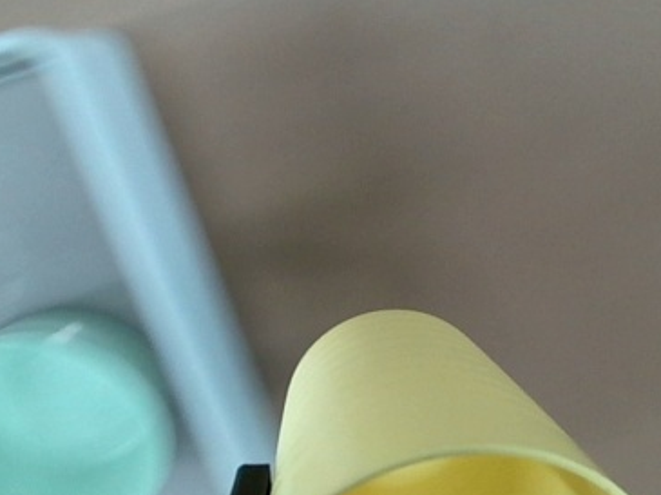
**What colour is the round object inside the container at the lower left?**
Mint green

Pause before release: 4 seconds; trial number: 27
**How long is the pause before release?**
4 seconds

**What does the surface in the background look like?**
It is a plain, blurry, brownish-grey surface.

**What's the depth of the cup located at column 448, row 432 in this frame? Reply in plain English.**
Relative to the camera, the cup located at column 448, row 432 sits at a depth of 0.126 m.

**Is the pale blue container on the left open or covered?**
Open

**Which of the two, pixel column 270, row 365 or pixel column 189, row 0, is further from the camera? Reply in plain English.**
Between pixel column 270, row 365 and pixel column 189, row 0, the one lying at greater depth is pixel column 270, row 365.

